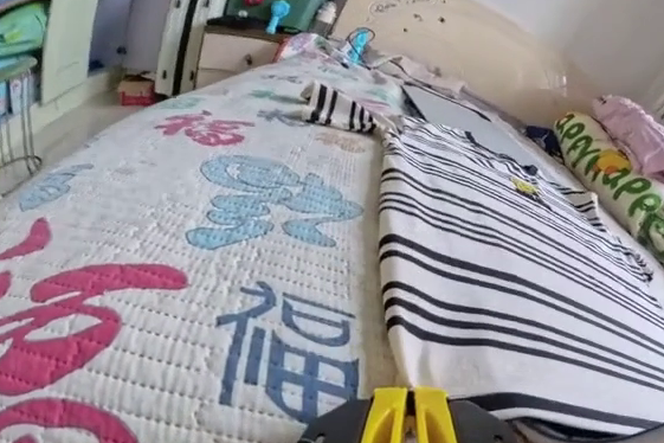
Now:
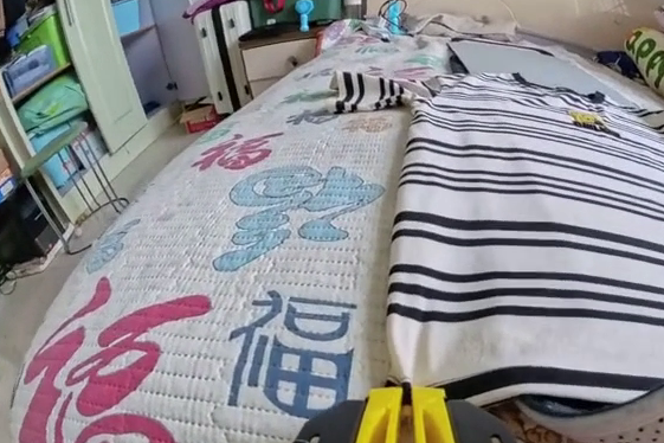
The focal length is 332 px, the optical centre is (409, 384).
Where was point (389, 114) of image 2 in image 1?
[361, 138]
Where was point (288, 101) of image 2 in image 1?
[256, 95]
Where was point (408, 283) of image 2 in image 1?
[407, 301]
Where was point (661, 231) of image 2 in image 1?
[588, 296]
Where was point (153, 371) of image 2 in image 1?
[110, 347]
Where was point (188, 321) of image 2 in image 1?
[159, 294]
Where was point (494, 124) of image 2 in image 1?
[454, 175]
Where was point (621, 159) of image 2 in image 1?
[554, 230]
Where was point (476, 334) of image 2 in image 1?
[470, 360]
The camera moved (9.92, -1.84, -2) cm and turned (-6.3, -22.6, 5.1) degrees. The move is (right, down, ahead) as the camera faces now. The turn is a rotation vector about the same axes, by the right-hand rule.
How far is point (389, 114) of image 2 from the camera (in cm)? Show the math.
Match in image 1: (361, 138)
Lens distortion: too large to triangulate
Depth by eye ≈ 49.0 cm
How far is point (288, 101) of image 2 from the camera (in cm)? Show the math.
Match in image 1: (256, 95)
Lens distortion: too large to triangulate
Depth by eye ≈ 58.3 cm
